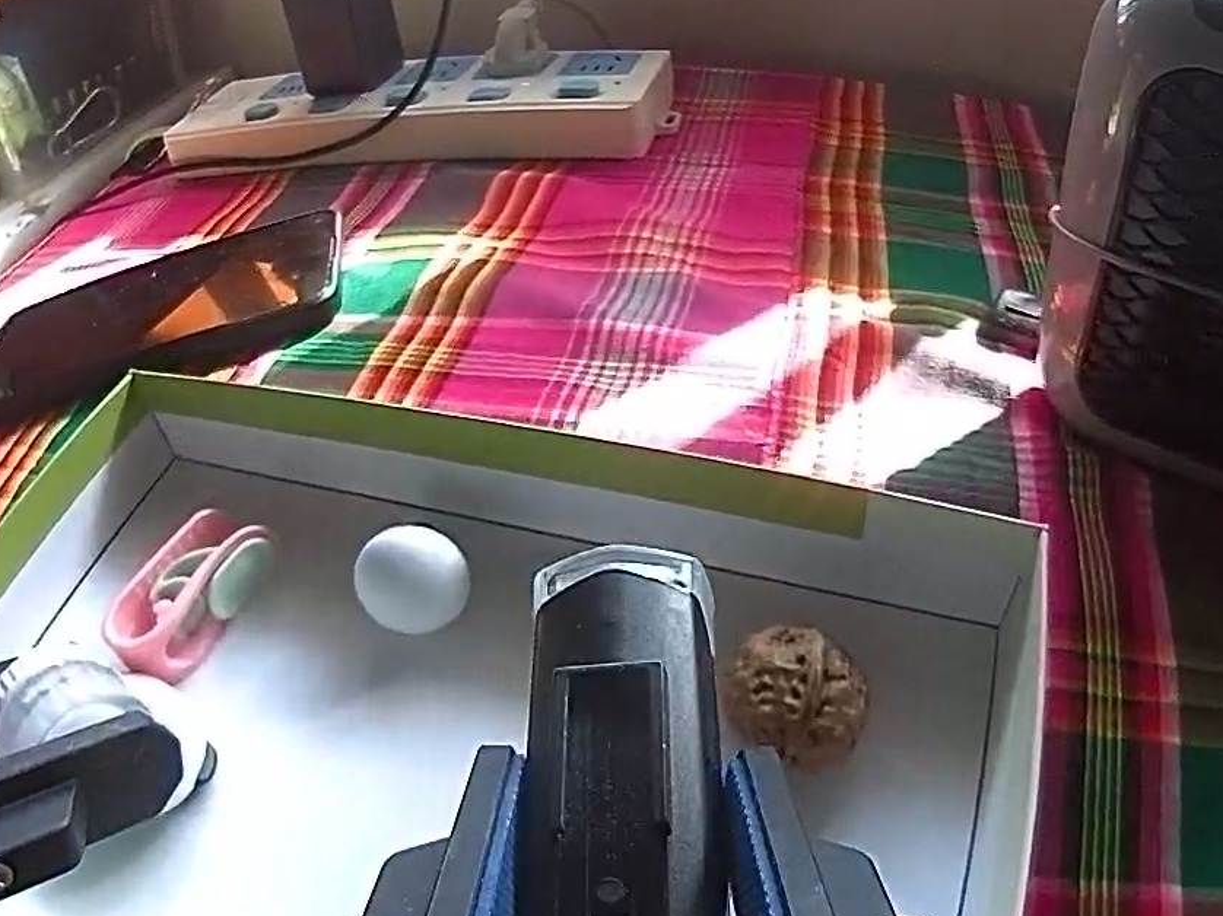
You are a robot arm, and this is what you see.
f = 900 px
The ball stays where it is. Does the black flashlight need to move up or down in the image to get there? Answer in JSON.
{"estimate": "up"}
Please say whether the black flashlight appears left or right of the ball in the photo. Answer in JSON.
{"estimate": "right"}
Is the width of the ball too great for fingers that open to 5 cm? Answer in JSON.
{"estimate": false}
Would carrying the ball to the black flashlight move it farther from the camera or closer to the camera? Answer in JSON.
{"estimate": "closer"}
